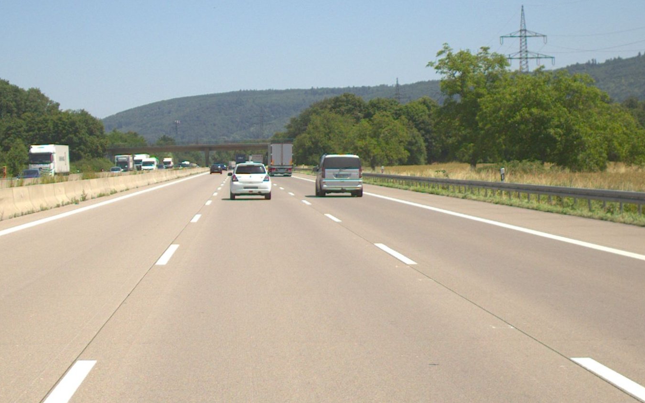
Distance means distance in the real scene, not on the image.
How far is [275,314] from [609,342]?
3.77m

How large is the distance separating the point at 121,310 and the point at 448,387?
20.9 ft

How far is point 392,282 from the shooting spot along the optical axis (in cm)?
2060

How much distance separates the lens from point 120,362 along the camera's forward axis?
12.5 m

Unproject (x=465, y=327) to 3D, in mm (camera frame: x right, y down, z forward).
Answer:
(1317, 1146, 15155)

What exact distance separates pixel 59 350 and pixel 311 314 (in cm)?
363

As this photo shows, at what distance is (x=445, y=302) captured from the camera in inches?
706

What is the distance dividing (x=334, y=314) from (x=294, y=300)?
70.2 inches

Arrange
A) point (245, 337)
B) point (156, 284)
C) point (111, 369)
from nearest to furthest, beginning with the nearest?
point (111, 369), point (245, 337), point (156, 284)

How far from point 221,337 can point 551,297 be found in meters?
5.33

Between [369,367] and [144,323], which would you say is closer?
[369,367]

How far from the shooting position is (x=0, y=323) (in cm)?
1542

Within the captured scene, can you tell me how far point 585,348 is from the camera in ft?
44.3

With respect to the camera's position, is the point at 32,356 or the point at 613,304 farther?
the point at 613,304

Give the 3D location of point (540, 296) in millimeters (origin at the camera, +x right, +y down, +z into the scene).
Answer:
(2444, 1063, 18486)

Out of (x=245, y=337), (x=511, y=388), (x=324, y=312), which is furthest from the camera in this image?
(x=324, y=312)

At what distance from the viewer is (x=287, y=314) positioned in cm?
1632

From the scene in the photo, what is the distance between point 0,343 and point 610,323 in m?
5.67

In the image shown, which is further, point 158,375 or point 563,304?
point 563,304

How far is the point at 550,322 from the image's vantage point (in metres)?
15.7

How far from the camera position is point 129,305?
17.3m

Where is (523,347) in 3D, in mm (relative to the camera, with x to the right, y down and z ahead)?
(1652, 1192, 13549)

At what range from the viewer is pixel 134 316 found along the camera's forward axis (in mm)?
16073
